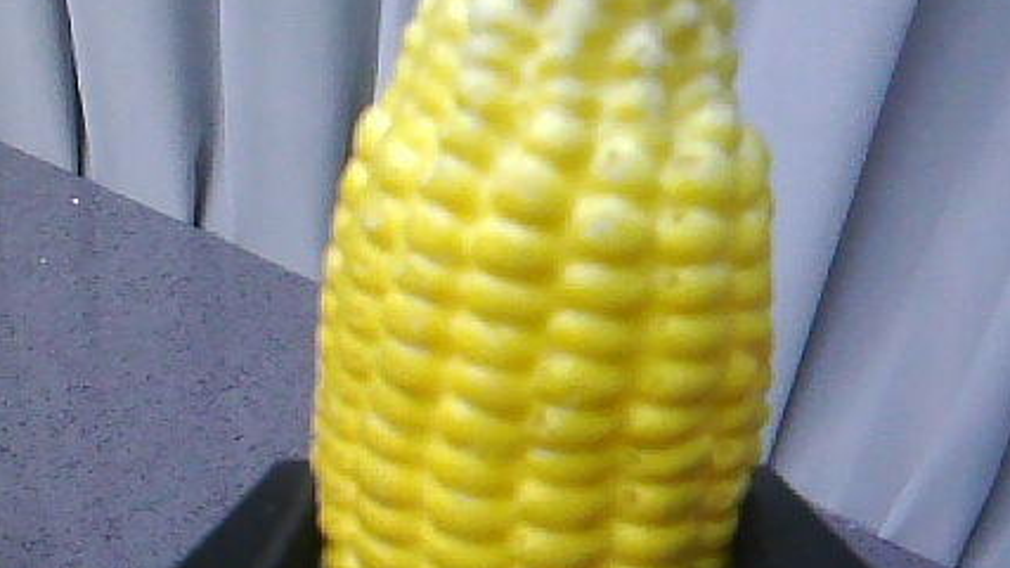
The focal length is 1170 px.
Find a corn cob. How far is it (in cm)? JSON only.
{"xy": [545, 287], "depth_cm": 9.0}
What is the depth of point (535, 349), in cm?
9.1
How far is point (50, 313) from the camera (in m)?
0.810
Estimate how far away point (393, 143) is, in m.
0.096
